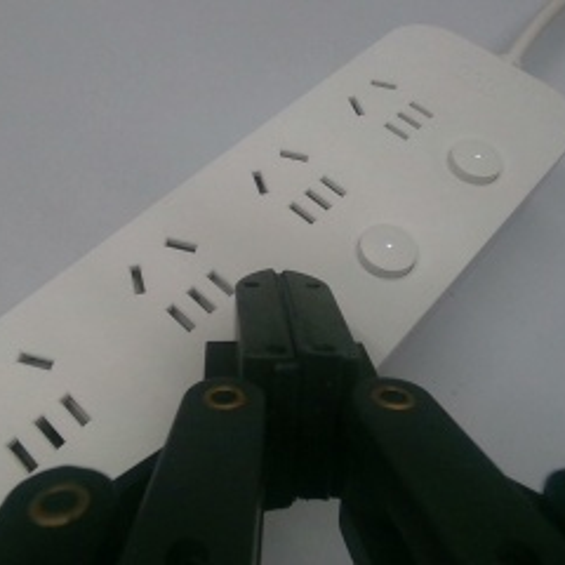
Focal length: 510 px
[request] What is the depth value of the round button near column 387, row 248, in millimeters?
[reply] The round button near column 387, row 248 lies at roughly 124 millimeters from the camera.
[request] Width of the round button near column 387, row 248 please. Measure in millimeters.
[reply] Measured across, the round button near column 387, row 248 comes to 15 millimeters.
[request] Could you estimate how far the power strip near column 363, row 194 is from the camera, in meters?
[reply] The range from the camera to the power strip near column 363, row 194 is 0.134 meters.
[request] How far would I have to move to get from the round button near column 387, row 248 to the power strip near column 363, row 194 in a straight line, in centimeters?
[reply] Between the round button near column 387, row 248 and the power strip near column 363, row 194, the distance is 1.8 centimeters.
